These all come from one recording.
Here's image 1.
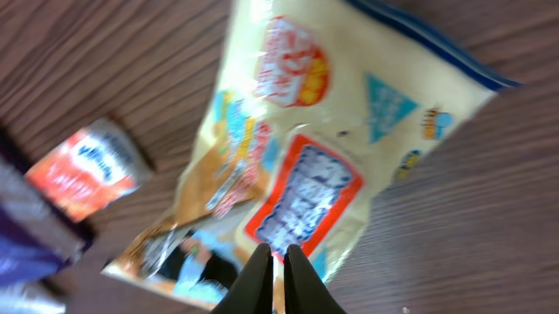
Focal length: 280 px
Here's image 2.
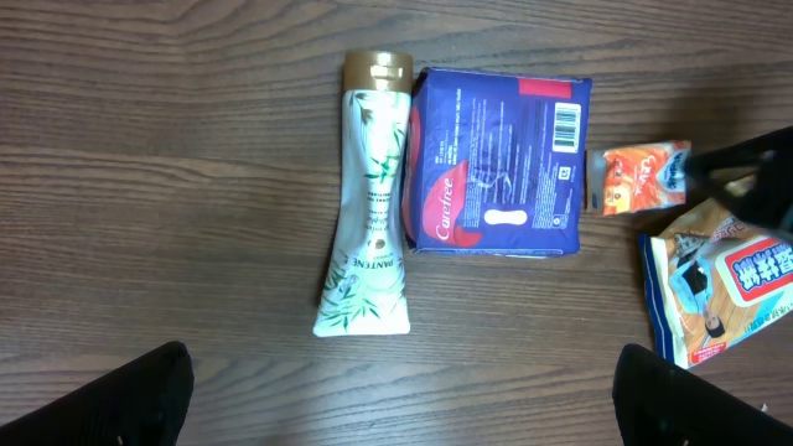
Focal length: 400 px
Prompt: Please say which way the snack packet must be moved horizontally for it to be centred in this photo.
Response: Left.

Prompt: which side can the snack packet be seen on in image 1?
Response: Left.

